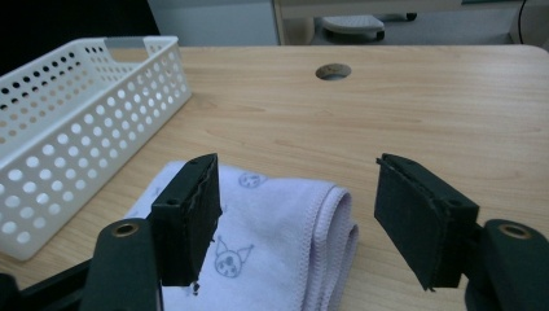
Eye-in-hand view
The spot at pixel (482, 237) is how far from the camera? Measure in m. ~0.064 m
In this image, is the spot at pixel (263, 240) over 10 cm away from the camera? yes
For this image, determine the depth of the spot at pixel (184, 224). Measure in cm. ~6.7 cm
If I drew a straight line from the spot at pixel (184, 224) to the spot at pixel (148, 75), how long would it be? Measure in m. ~0.305 m
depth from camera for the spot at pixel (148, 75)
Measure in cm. ~32.4 cm
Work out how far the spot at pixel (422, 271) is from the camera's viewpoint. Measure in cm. ~7.4 cm
